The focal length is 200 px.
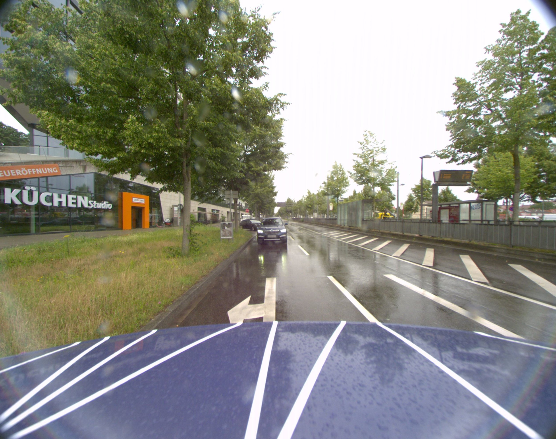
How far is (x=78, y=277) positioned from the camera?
4665 millimetres

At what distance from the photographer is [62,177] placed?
15305 mm

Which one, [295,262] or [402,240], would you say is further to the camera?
[402,240]

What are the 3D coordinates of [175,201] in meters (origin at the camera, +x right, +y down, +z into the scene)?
(-16.77, -2.91, 32.86)

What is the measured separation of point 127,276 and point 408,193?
180 feet

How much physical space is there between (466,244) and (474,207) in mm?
17612

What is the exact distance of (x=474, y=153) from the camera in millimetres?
8214

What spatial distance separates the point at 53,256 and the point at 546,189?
41.9 metres

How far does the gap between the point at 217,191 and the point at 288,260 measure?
11.4 m

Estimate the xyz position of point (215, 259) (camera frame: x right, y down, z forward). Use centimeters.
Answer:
(-219, 140, 706)

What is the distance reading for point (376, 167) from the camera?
16.6 m

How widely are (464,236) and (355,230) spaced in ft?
36.4

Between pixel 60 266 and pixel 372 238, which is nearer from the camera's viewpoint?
pixel 60 266

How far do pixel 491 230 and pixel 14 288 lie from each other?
13.9 metres

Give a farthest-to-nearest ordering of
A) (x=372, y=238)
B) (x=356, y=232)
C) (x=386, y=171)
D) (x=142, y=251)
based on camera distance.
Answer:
(x=356, y=232) → (x=386, y=171) → (x=372, y=238) → (x=142, y=251)

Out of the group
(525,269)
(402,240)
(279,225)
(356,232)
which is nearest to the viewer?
(525,269)

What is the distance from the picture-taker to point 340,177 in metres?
26.5

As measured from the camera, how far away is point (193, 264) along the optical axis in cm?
607

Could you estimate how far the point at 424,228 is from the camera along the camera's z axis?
11.0 m

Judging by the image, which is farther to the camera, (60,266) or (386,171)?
(386,171)

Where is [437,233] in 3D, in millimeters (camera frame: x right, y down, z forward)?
(7930, 694, 10121)

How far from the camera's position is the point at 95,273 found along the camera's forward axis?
5.06 metres

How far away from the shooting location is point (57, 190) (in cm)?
1504
